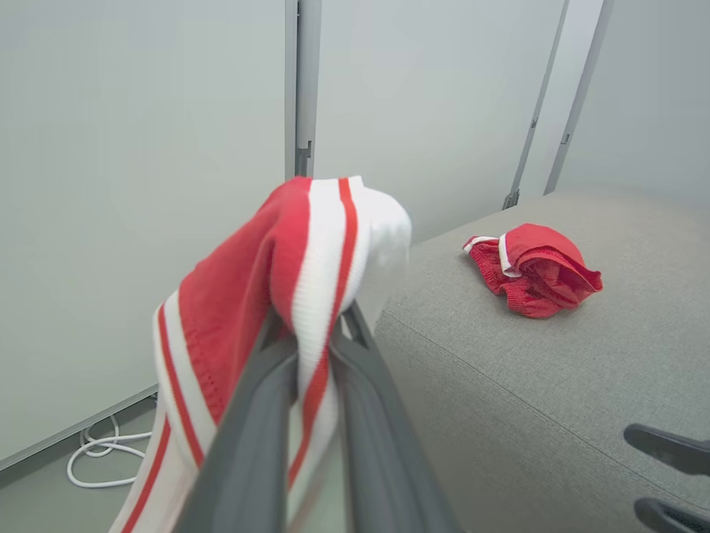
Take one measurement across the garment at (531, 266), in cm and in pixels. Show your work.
Real span ≈ 13.8 cm
Opposite edges: (502, 234), (570, 309)
Apparent span = √((570 - 502)² + (309 - 234)²) = 101 px
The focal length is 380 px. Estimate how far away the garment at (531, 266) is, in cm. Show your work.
Depth = focal length · real span / apparent span = 380 · 13.8 / 101 = 51.9 cm
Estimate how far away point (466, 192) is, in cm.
127.6
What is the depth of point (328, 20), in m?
0.674
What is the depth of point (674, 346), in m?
0.439
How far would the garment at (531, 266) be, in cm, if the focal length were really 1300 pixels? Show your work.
Depth = focal length · real span / apparent span = 1300 · 13.8 / 101 = 177.6 cm
